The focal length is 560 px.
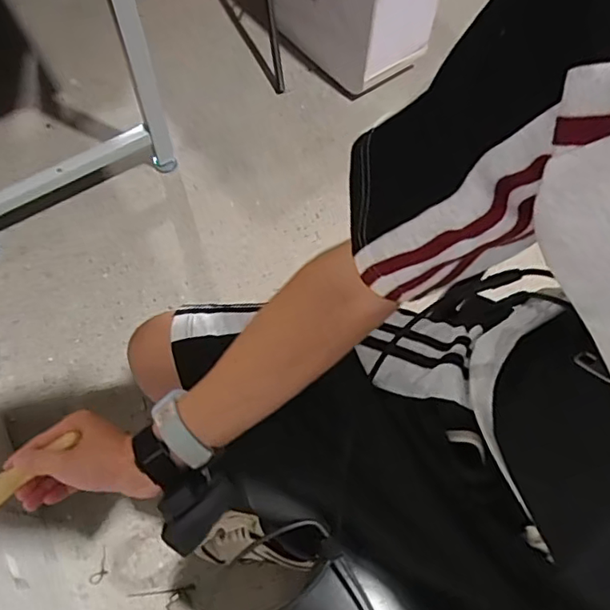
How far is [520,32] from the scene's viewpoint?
0.780 ft

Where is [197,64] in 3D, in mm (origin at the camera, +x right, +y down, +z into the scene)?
(-293, -648, 1497)

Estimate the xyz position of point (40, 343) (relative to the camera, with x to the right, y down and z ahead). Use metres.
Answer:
(-0.525, 0.077, 1.076)

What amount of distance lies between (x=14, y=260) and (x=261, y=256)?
540 millimetres

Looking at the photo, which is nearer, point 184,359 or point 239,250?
point 184,359

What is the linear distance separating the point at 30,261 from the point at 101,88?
609 millimetres

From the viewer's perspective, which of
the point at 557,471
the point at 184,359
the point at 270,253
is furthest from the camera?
the point at 270,253

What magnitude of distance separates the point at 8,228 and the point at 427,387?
1.100m

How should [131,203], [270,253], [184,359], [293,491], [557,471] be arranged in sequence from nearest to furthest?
1. [557,471]
2. [293,491]
3. [184,359]
4. [270,253]
5. [131,203]

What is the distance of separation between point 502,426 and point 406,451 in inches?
3.46

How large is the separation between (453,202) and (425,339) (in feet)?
0.712

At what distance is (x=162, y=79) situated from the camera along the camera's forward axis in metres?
1.424

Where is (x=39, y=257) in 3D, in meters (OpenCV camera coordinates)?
(-0.576, -0.103, 1.177)

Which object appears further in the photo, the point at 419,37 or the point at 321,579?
the point at 419,37

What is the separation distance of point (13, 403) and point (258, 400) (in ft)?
2.546

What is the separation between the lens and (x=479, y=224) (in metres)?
0.300

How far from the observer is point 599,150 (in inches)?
8.29

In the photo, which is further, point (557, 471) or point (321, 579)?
point (321, 579)

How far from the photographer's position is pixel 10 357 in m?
1.058

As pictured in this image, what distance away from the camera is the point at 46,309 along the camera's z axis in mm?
1128

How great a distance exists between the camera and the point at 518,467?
398mm

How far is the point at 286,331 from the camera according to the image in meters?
0.423

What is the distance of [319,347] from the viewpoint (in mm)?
425
